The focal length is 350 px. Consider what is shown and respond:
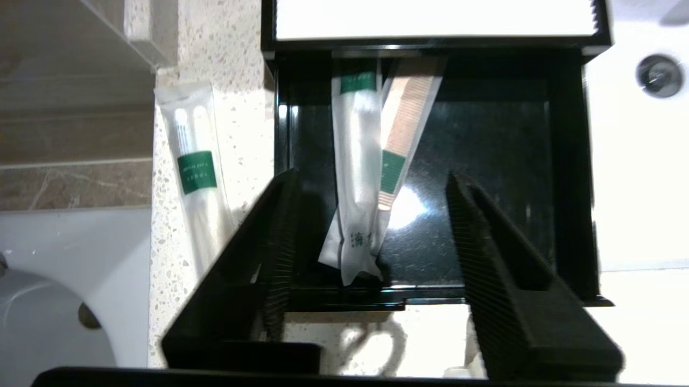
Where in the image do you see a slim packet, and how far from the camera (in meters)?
[196,177], 0.255 meters

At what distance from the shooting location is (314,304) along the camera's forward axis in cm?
21.9

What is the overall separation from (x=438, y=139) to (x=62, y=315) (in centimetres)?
102.7

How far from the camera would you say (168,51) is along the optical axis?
0.886 ft

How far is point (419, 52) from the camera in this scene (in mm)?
224

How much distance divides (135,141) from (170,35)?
1.069 feet

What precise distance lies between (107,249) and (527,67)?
545 millimetres

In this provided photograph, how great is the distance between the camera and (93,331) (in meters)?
0.84

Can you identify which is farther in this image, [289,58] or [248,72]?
[248,72]

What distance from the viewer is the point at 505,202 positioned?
254 millimetres

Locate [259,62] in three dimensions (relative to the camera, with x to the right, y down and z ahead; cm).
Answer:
(-6.9, -11.0, 28.1)

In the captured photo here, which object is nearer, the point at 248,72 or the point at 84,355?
the point at 248,72

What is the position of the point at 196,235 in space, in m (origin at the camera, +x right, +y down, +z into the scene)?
(-0.106, 0.026, 0.248)

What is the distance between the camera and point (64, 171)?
20.97 inches

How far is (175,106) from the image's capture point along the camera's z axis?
268 mm

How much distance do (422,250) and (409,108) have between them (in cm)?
10.6

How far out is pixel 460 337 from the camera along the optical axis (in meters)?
0.25

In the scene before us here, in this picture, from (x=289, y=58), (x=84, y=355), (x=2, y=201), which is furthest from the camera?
(x=84, y=355)
